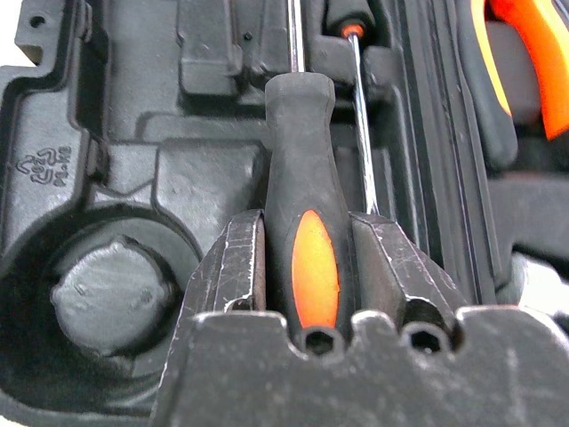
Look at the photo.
distance from camera to the spot at pixel (169,232): 4.4 in.
closest to lens, the spot at pixel (550,192) or the spot at pixel (347,307): The spot at pixel (347,307).
est. distance the spot at pixel (347,307) to the spot at pixel (169,232): 2.5 in.
